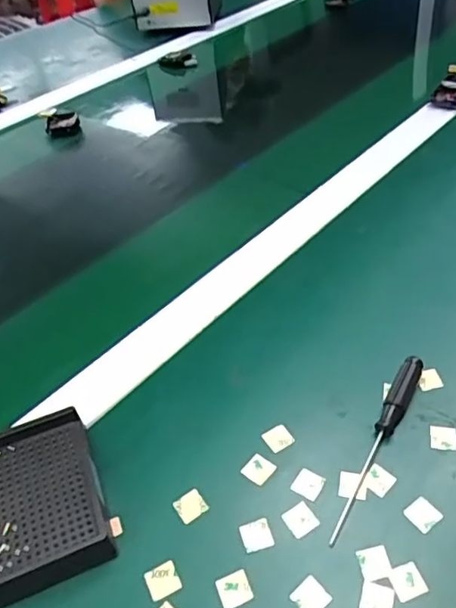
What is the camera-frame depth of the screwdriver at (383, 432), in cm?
32.8
